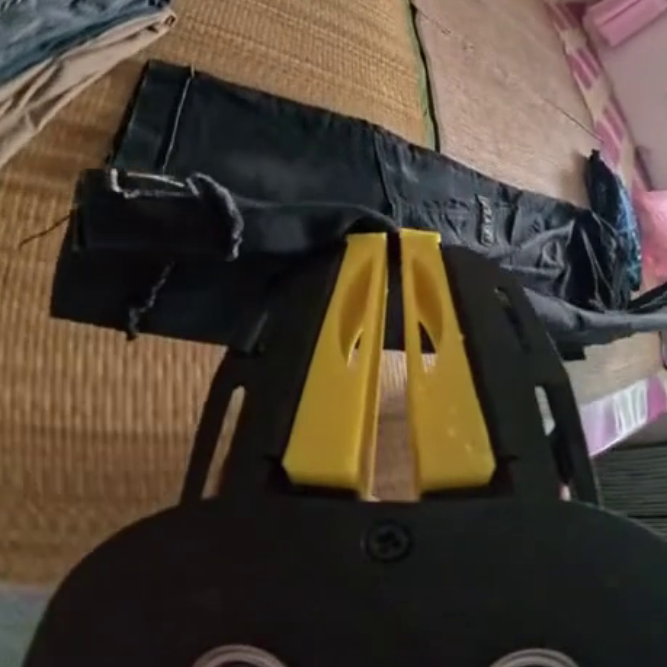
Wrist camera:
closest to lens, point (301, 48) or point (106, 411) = point (106, 411)
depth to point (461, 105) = 28.0 inches
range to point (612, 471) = 61.0 inches
